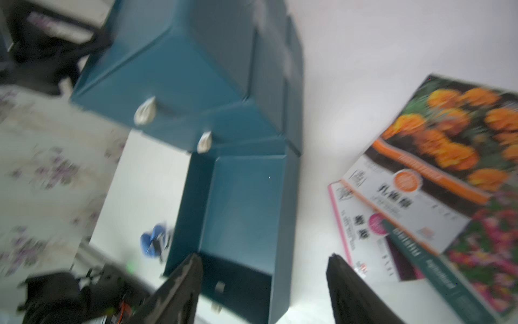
The axial distance from the jaws to the teal drawer at (238, 207) is 7 inches.
From the fingertips, the distance to the seed bags at (437, 168) comes to 9 inches.
The lateral correction needed for the teal drawer at (238, 207) is to the left.
